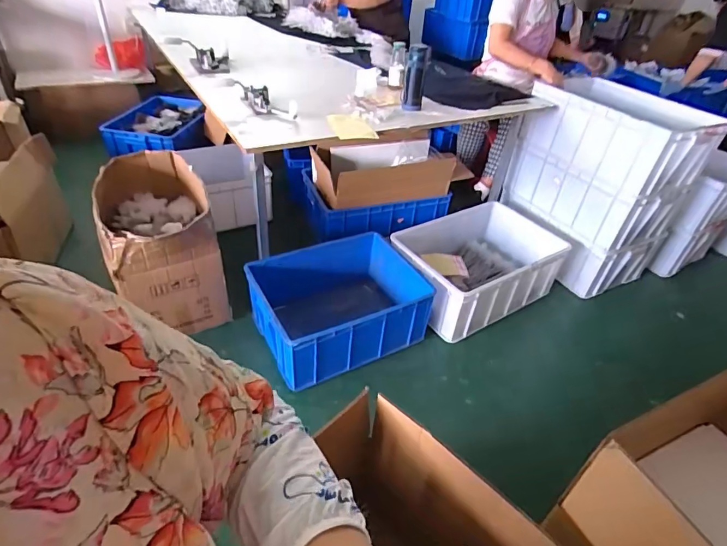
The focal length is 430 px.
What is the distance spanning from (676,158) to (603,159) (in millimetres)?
211

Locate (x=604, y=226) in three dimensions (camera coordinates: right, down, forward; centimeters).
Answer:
(89.4, -17.3, 161.0)

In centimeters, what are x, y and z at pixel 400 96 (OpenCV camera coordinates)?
(13.2, -63.1, 155.1)

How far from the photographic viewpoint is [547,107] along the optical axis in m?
1.650

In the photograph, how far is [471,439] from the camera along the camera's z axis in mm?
1342

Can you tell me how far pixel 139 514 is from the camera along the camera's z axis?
0.188 meters

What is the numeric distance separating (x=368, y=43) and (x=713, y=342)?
6.618ft

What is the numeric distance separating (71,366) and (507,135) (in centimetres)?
194.4

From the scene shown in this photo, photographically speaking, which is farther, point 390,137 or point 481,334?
point 390,137

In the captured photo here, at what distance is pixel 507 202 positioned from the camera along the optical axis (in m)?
1.974

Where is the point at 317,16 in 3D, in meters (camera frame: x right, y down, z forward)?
(-0.246, -1.367, 2.315)

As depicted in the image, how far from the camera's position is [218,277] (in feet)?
4.624

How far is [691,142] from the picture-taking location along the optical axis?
1387mm

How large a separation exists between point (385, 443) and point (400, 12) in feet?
8.306

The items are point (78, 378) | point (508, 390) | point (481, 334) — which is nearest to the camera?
point (78, 378)

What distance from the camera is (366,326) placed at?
54.28 inches

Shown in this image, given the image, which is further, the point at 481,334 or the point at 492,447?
the point at 481,334

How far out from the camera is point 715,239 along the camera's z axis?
6.531 ft

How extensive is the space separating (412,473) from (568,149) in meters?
1.380

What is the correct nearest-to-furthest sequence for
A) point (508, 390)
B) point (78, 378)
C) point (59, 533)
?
point (59, 533), point (78, 378), point (508, 390)

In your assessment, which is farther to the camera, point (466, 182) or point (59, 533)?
point (466, 182)

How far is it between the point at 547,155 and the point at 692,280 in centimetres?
85.4

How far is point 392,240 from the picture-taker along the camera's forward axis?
1652mm
